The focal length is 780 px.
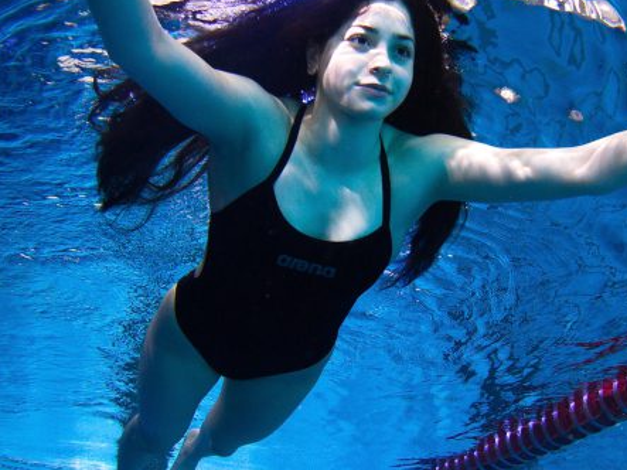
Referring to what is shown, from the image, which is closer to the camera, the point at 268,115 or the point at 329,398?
the point at 268,115

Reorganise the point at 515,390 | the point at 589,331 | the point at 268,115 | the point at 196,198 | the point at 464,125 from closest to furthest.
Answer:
the point at 268,115 → the point at 464,125 → the point at 196,198 → the point at 589,331 → the point at 515,390

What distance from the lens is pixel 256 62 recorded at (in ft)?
11.5

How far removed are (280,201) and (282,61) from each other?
86 cm

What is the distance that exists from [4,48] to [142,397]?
6.70ft

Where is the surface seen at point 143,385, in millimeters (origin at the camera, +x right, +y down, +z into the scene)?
(-870, 774, 4179)

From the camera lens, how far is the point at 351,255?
293 cm

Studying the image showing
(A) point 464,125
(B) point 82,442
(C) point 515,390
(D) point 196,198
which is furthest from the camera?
(B) point 82,442

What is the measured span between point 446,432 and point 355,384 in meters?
1.89

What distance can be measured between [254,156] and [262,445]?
320 inches

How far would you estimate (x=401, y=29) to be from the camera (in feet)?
9.51

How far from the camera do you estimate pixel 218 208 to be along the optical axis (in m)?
3.05

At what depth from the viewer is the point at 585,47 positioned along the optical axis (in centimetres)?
391

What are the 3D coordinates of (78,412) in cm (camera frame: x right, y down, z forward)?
(-295, 223, 1032)

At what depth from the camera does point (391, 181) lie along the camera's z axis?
312 centimetres

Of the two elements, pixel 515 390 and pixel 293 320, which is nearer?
pixel 293 320

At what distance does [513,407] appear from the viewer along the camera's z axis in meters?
8.86

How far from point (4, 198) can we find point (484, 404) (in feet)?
18.5

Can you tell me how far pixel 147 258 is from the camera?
6516 millimetres

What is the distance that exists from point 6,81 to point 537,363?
18.2 feet

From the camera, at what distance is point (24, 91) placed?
15.4 feet

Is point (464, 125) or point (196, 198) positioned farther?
point (196, 198)

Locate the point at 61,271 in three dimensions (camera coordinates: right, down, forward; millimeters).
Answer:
(-2151, 296, 6922)
